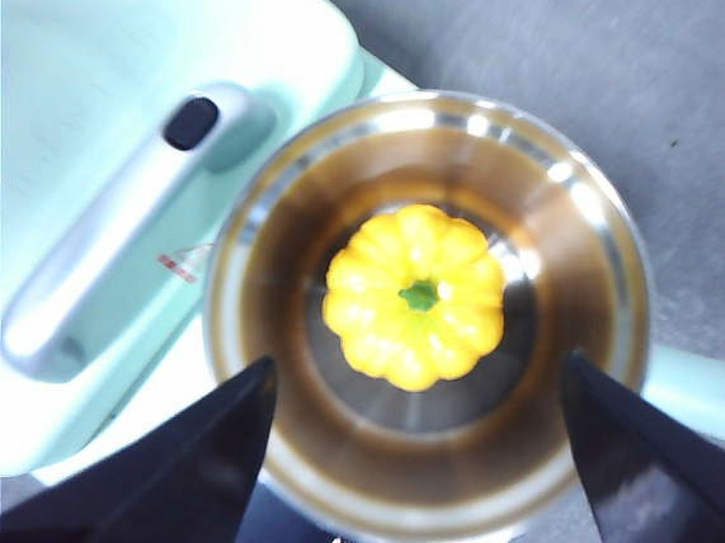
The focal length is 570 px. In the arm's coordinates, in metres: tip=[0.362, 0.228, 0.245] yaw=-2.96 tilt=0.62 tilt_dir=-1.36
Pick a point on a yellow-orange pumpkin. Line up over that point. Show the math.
Yellow-orange pumpkin: at (415, 298)
Where the gripper would land: (422, 377)
Error right in the image: about -0.002 m
Error up in the image: about 0.031 m
Image right, in the arm's axes = (cos(yaw), sin(yaw)) = (cos(-2.96), sin(-2.96)) = (-0.984, -0.181)
Image up, in the arm's axes = (-sin(yaw), cos(yaw)) = (0.181, -0.984)
Move = error right * image right + error up * image up = -0.002 * (-0.984, -0.181) + 0.031 * (0.181, -0.984) = (0.008, -0.030) m
Target = tip + move = (0.362, 0.228) + (0.008, -0.030) = (0.370, 0.198) m
Distance to move = sqrt(0.008^2 + (-0.030)^2) = 0.031 m
Already lined up (within 0.02 m)? 0.031 >= 0.02, so no
